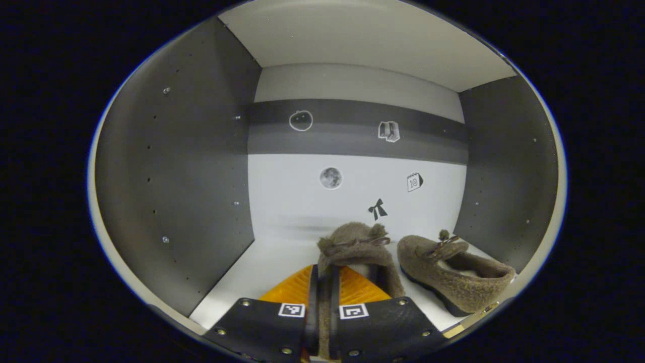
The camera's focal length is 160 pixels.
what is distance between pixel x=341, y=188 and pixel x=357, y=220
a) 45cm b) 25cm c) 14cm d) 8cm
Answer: d
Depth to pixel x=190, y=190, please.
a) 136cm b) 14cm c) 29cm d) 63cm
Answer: b
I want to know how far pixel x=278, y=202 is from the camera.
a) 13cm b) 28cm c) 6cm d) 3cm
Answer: b
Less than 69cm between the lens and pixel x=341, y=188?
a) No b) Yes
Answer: b
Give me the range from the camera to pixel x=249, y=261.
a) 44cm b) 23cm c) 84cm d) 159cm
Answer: b
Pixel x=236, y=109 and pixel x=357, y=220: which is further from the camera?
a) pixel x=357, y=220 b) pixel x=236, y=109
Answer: a
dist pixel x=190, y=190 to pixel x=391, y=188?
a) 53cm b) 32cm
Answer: b
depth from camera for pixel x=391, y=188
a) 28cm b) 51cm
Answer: a
